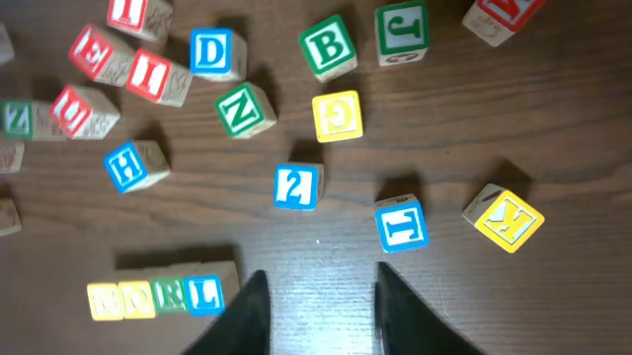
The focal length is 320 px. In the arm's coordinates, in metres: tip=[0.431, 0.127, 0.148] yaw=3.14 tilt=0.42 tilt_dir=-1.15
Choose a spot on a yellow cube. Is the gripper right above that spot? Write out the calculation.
Yellow cube: pixel (337, 106)
Where the gripper would land: (349, 211)
Gap right in the image ≈ -0.006 m
Gap up in the image ≈ 0.074 m
Image right, in the arm's axes = (cos(yaw), sin(yaw)) = (cos(3.14), sin(3.14)) = (-1.000, 0.002)
Image up, in the arm's axes = (-sin(yaw), cos(yaw)) = (-0.002, -1.000)
Move = gap right × image right + gap up × image up = -0.006 × (-1.000, 0.002) + 0.074 × (-0.002, -1.000) = (0.006, -0.074) m
Goal = tip + move = (0.431, 0.127) + (0.006, -0.074) = (0.437, 0.053) m
Length of the move = √(0.006² + (-0.074)²) = 0.074 m
Lined up (within 0.02 m)? 0.074 ≥ 0.02, so no
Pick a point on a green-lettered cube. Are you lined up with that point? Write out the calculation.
Green-lettered cube: pixel (326, 42)
Where the gripper would land: (349, 211)
Gap right in the image ≈ -0.013 m
Gap up in the image ≈ 0.115 m
Image right, in the arm's axes = (cos(yaw), sin(yaw)) = (cos(3.14), sin(3.14)) = (-1.000, 0.002)
Image up, in the arm's axes = (-sin(yaw), cos(yaw)) = (-0.002, -1.000)
Move = gap right × image right + gap up × image up = -0.013 × (-1.000, 0.002) + 0.115 × (-0.002, -1.000) = (0.013, -0.115) m
Goal = tip + move = (0.431, 0.127) + (0.013, -0.115) = (0.444, 0.012) m
Length of the move = √(0.013² + (-0.115)²) = 0.116 m
Lined up (within 0.02 m)? 0.116 ≥ 0.02, so no
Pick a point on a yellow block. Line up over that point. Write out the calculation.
Yellow block: pixel (104, 296)
Where the gripper would land: (349, 211)
Gap right in the image ≈ -0.194 m
Gap up in the image ≈ -0.071 m
Image right, in the arm's axes = (cos(yaw), sin(yaw)) = (cos(3.14), sin(3.14)) = (-1.000, 0.002)
Image up, in the arm's axes = (-sin(yaw), cos(yaw)) = (-0.002, -1.000)
Move = gap right × image right + gap up × image up = -0.194 × (-1.000, 0.002) + (-0.071) × (-0.002, -1.000) = (0.194, 0.071) m
Goal = tip + move = (0.431, 0.127) + (0.194, 0.071) = (0.625, 0.198) m
Length of the move = √(0.194² + 0.071²) = 0.207 m
Lined up before the move (within 0.02 m)? 0.207 ≥ 0.02, so no
